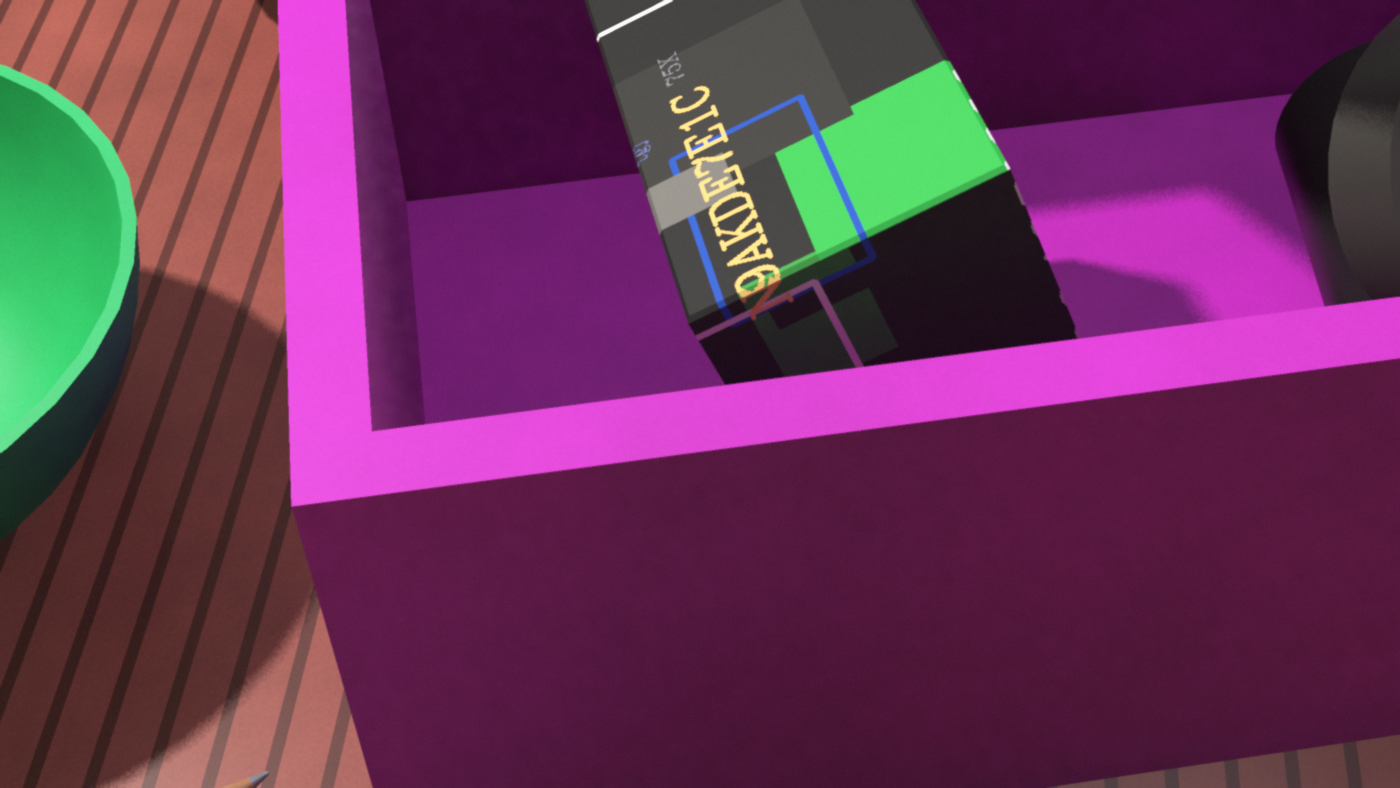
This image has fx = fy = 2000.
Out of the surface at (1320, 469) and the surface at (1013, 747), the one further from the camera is the surface at (1013, 747).
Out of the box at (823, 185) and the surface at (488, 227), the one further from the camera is the surface at (488, 227).
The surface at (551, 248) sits 49.6cm from the camera.
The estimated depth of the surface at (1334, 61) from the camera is 45.6cm.
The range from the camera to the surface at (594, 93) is 49.1cm.
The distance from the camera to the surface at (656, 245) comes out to 49.6cm.
